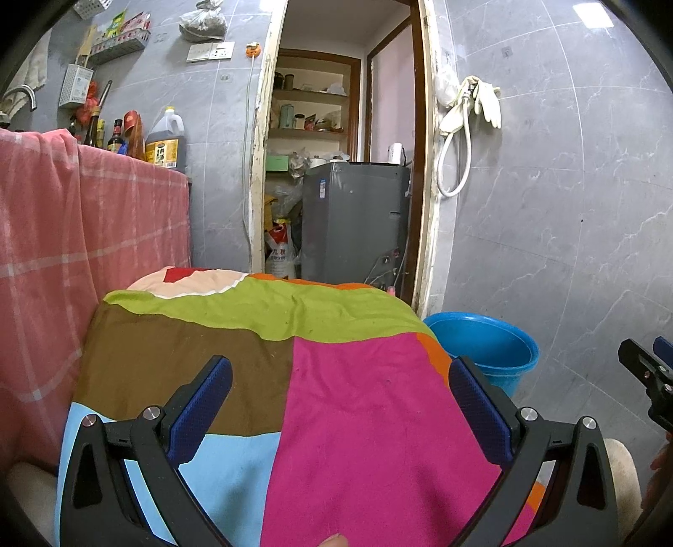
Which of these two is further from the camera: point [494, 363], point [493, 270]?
point [493, 270]
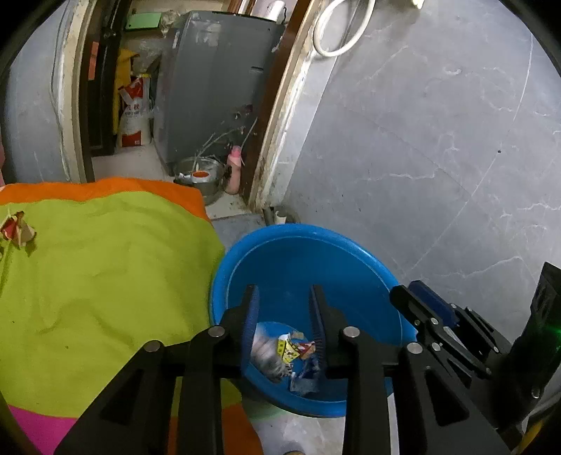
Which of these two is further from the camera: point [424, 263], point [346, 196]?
point [346, 196]
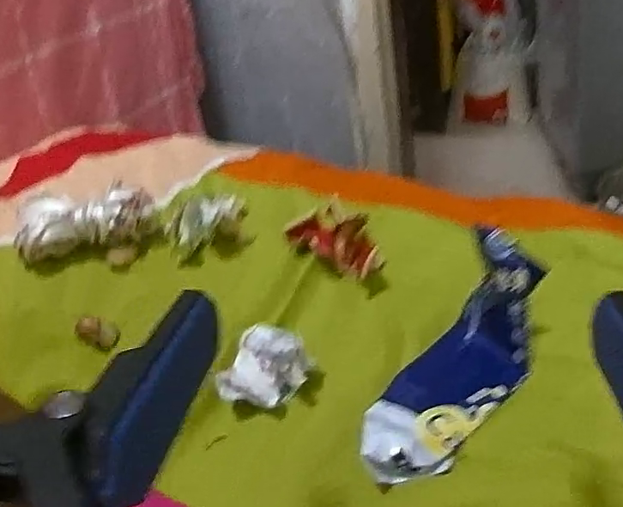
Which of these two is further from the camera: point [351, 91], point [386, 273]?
point [351, 91]
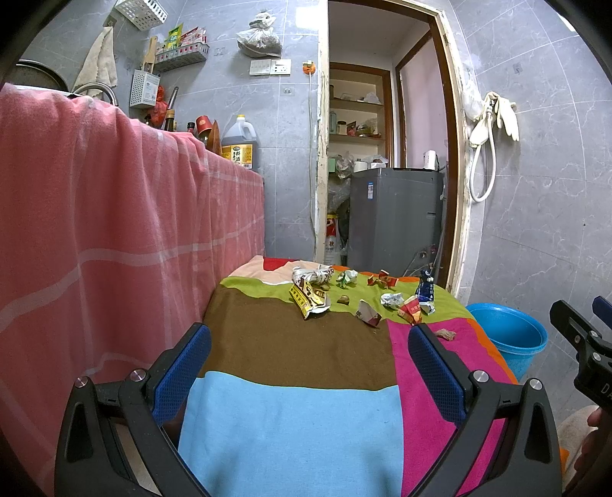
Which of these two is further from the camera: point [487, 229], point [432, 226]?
point [432, 226]
